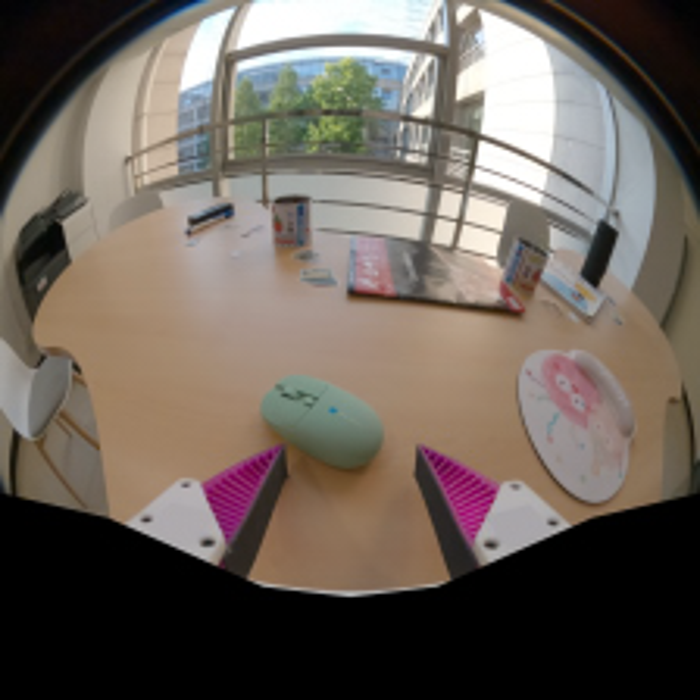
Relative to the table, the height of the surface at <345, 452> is 2.4 cm.
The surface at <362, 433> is 3.0 cm above the table.
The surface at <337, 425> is 3.1 cm above the table.
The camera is 20.2 cm above the table.
